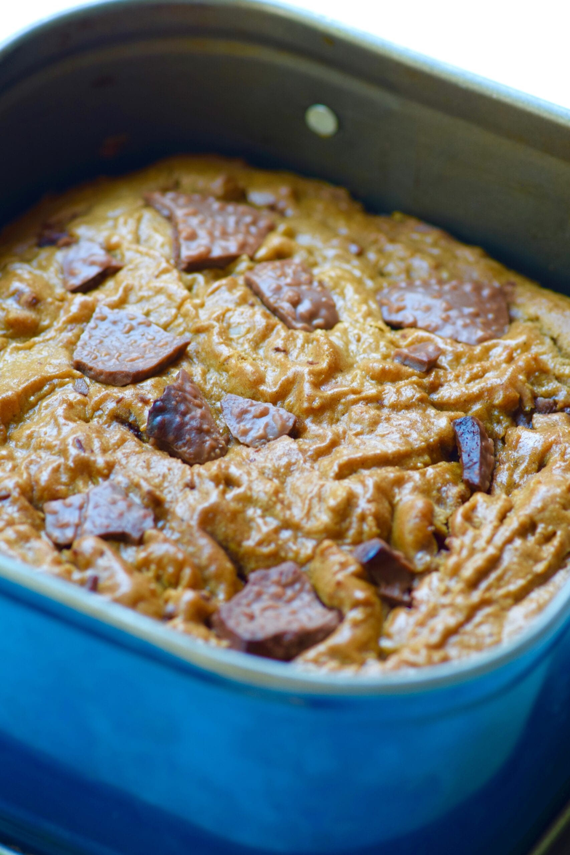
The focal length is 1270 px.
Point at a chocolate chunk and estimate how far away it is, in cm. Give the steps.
Pixel: (275, 614)
Endpoints: (212, 621), (335, 611)
Size in pixels = √((335 − 212)² + (621 − 611)²) = 123 px
Real size ≈ 2.7 cm
Distance = focal length × real size ÷ size in pixels = 1270 × 2.7 ÷ 123 = 27.9 cm
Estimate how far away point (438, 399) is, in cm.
33.0
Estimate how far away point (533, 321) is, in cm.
35.5
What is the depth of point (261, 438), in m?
0.319
